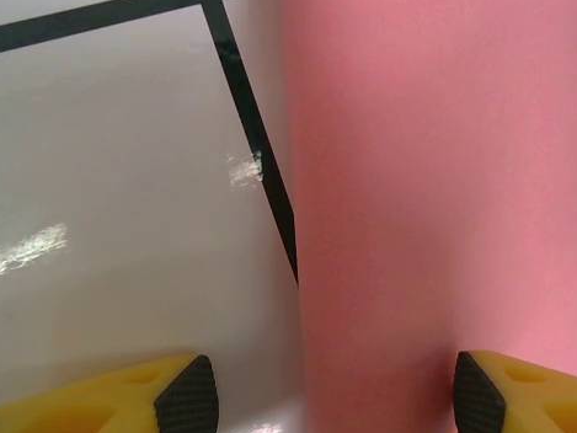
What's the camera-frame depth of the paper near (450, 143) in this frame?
Approx. 0.098 metres.
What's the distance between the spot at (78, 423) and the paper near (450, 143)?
Approx. 0.082 metres.
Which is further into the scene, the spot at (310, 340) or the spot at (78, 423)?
The spot at (310, 340).
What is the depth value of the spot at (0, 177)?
Approx. 0.082 metres.
